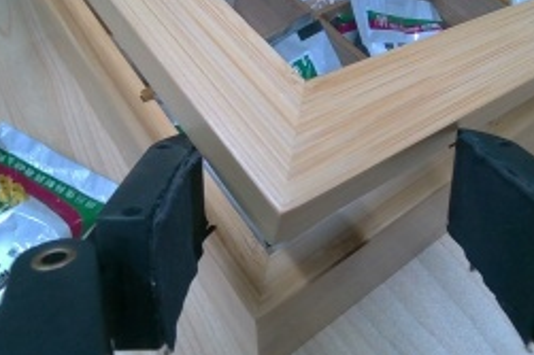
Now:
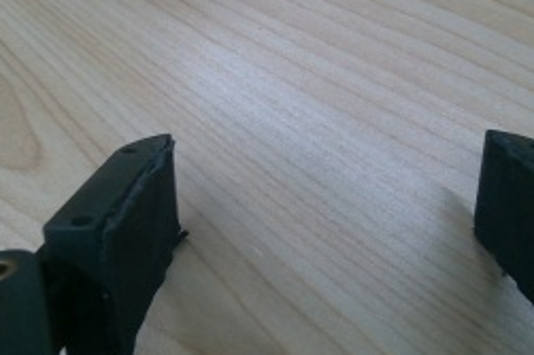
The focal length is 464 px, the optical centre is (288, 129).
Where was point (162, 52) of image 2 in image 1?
out of view
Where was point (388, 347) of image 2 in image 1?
out of view
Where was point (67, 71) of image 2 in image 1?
out of view
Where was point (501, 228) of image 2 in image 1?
on the gripper
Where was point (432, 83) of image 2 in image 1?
out of view
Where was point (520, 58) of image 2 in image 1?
out of view
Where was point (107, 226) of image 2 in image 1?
on the gripper
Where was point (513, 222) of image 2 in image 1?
on the gripper
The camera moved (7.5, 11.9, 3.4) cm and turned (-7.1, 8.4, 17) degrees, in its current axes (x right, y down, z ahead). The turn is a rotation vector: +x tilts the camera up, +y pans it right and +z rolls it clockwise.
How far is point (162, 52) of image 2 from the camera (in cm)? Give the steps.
In image 1: out of view, so can't triangulate
Depth ≈ 13.1 cm
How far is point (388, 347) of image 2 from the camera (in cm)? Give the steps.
In image 1: out of view, so can't triangulate
Depth ≈ 9.2 cm
